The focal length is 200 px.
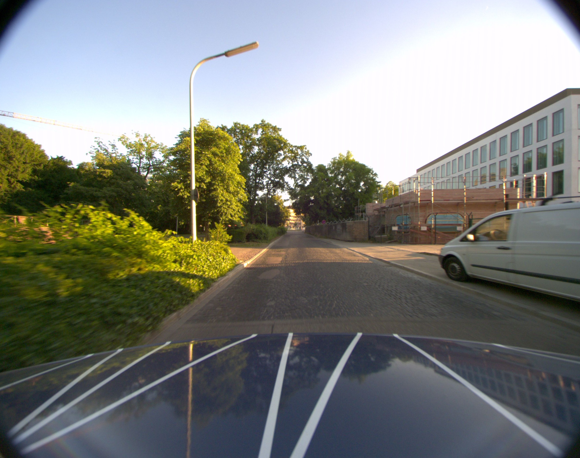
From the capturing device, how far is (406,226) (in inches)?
655

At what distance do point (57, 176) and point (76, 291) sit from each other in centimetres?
3812

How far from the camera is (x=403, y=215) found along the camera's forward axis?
19934mm

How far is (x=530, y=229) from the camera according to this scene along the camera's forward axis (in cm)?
382

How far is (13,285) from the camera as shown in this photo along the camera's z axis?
252 centimetres

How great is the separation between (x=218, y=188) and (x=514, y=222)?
17.4m

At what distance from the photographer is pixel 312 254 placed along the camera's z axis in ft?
41.3

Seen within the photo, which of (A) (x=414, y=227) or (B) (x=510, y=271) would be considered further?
(A) (x=414, y=227)

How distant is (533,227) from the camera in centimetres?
376

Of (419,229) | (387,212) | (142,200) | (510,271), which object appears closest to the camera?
(510,271)

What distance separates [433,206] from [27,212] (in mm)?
45611

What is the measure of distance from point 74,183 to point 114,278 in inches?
1535

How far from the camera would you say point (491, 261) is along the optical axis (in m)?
4.46

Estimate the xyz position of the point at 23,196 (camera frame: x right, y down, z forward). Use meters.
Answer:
(-32.76, -4.25, 24.90)

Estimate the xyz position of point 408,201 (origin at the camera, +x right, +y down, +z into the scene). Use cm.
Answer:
(1102, -281, 1909)

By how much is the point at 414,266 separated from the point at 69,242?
11081mm

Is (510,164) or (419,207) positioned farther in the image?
(510,164)

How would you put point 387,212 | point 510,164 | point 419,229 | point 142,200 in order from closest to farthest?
1. point 419,229
2. point 387,212
3. point 142,200
4. point 510,164

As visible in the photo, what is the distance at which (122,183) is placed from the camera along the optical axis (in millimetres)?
28090

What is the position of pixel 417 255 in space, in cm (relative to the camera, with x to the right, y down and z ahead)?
(682, 132, 1095)

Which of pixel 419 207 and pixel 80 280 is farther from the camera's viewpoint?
pixel 419 207

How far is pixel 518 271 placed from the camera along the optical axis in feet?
13.0

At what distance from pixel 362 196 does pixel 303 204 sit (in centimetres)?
1207
